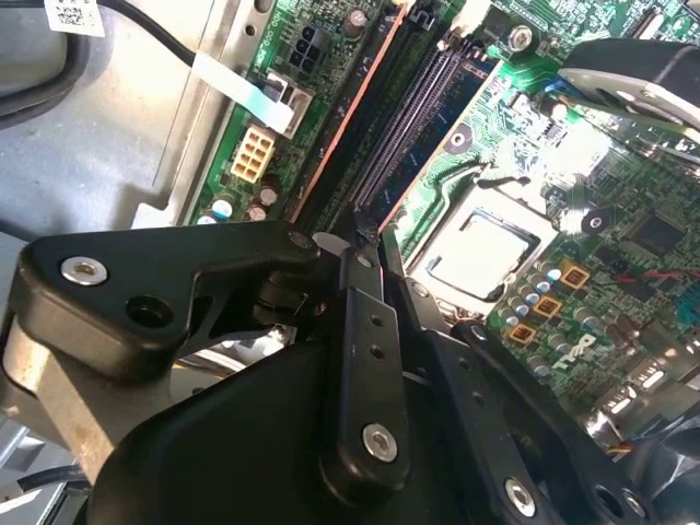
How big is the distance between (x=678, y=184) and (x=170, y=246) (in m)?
0.20

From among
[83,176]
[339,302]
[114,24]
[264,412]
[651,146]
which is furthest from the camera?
[83,176]

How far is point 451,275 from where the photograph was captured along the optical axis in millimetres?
193

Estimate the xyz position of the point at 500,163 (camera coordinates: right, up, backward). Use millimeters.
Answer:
(61, 39, -173)

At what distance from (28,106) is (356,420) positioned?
0.587 feet

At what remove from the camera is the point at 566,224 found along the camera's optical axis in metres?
0.19

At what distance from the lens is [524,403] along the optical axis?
95 millimetres

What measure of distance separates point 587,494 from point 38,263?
3.83 inches

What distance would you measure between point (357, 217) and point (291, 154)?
0.04 meters

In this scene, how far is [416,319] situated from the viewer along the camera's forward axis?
0.365ft

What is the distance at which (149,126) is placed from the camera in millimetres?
178

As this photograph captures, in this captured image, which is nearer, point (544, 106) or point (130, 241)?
point (130, 241)

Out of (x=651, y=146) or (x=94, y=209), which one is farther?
(x=94, y=209)

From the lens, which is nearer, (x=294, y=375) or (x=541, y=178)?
(x=294, y=375)

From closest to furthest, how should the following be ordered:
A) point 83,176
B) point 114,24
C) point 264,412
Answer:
point 264,412
point 114,24
point 83,176

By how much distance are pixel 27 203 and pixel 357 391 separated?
195mm

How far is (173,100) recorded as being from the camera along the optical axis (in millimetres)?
173

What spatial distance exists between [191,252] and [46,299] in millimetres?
28

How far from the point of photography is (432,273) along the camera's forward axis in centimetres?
19.3

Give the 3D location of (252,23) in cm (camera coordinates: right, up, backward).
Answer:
(-3.5, 8.6, -15.5)

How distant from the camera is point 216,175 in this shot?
17.2 cm

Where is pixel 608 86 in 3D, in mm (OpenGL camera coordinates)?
(71, 47, -116)

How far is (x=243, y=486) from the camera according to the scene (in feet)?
0.18
